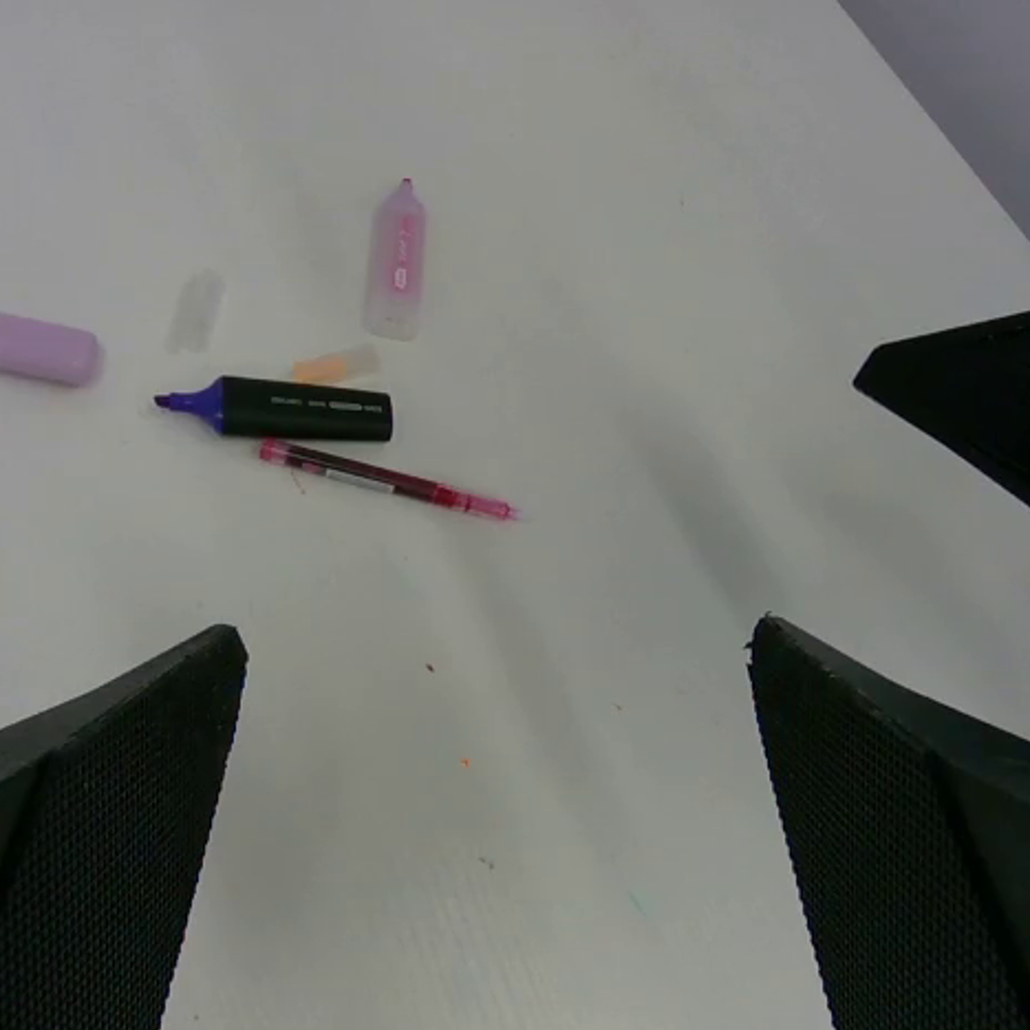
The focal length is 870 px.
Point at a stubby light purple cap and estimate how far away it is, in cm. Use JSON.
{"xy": [18, 347], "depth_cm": 34.3}
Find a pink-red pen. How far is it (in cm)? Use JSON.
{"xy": [274, 451], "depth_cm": 36.6}
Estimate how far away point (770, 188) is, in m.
0.56
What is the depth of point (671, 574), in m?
0.41
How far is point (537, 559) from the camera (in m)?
0.39
